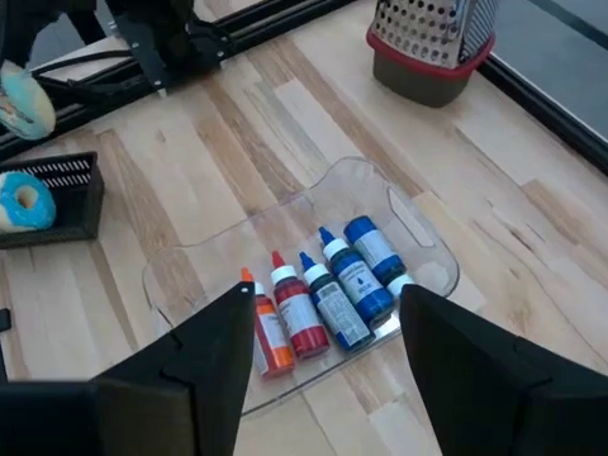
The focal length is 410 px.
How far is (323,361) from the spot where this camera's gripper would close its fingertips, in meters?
0.343

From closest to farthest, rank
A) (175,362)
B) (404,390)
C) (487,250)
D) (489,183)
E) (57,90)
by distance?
(175,362), (404,390), (487,250), (489,183), (57,90)

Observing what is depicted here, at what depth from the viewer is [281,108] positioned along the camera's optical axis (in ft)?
2.001

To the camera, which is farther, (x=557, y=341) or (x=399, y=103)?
(x=399, y=103)

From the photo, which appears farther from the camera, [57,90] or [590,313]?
[57,90]

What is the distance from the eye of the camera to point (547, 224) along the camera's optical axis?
19.33 inches

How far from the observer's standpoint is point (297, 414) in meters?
0.408

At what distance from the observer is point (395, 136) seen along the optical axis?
22.46 inches

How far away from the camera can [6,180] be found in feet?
1.582

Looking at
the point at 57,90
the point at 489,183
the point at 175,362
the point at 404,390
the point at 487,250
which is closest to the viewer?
the point at 175,362

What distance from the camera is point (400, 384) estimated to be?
416 millimetres

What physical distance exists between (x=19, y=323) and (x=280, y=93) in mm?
465

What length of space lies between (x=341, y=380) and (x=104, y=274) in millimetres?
311

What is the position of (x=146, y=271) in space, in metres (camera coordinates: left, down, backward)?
(0.170, 0.047, -0.434)

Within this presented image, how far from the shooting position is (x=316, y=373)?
42.6 cm

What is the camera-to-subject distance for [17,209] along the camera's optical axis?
1.563 feet

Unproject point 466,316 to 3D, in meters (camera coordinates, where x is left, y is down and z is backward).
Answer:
(-0.033, 0.018, -0.084)

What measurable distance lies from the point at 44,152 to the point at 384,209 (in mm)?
509

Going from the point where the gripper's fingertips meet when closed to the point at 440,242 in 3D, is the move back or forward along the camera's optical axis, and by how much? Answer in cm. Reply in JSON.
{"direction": "forward", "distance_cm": 26.4}

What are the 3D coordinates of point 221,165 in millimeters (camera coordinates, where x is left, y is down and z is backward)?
(116, -87, -566)

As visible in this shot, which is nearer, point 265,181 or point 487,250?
point 487,250

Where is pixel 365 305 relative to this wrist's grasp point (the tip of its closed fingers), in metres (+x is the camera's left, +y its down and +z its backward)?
(-0.055, 0.060, -0.310)

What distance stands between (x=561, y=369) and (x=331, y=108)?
57.5cm

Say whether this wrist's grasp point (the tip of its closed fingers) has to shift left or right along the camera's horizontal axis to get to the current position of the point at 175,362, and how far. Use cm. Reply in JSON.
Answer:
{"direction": "left", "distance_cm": 2.7}

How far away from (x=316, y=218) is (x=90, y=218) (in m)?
0.283

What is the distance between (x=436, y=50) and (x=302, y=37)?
26.5 centimetres

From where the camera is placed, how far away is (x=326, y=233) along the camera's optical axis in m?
0.468
